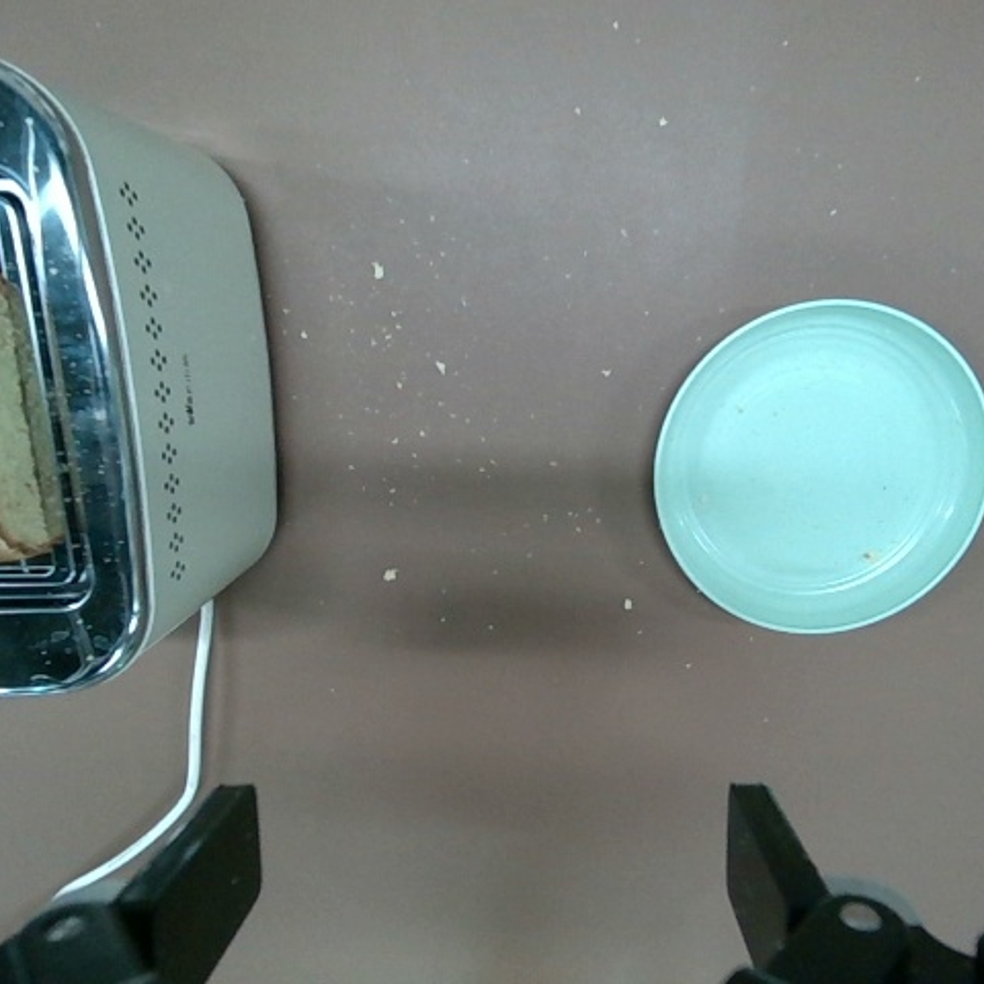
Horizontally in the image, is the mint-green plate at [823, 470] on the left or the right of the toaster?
right
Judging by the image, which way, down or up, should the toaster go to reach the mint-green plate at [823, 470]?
down
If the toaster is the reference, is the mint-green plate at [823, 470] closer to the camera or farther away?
farther
